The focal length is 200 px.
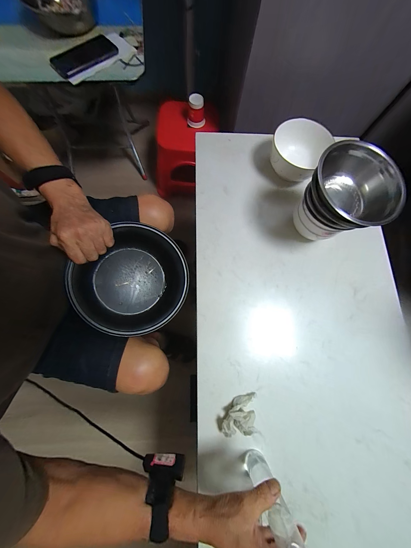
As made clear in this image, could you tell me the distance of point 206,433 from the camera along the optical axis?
401 millimetres

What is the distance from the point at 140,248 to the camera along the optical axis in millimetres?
470

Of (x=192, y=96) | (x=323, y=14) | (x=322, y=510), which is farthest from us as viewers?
(x=192, y=96)

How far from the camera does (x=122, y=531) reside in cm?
25.6

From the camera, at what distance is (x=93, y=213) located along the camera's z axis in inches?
13.17

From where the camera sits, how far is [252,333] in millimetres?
449

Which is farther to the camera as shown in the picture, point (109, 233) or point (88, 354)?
point (88, 354)

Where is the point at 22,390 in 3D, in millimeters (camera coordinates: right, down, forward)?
(-721, 460, 784)

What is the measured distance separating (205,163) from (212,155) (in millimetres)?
33

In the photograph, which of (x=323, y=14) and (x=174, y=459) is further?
(x=323, y=14)

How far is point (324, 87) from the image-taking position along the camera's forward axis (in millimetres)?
718

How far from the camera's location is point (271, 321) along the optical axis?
1.501ft

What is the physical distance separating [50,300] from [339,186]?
59.4 cm

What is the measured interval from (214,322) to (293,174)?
0.407 meters

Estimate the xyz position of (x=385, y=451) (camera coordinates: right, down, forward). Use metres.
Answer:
(0.359, 0.355, 0.398)

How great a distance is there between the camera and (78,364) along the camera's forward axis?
385 millimetres

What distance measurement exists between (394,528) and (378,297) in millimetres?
439

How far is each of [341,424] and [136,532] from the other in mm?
402

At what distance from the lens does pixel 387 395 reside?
0.428 metres

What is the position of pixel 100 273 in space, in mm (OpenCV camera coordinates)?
(-229, -2, 433)

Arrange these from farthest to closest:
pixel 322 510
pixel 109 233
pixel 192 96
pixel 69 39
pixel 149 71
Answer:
pixel 149 71 → pixel 192 96 → pixel 69 39 → pixel 322 510 → pixel 109 233

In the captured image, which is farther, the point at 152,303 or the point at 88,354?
the point at 152,303

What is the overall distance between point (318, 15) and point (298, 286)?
24.76 inches
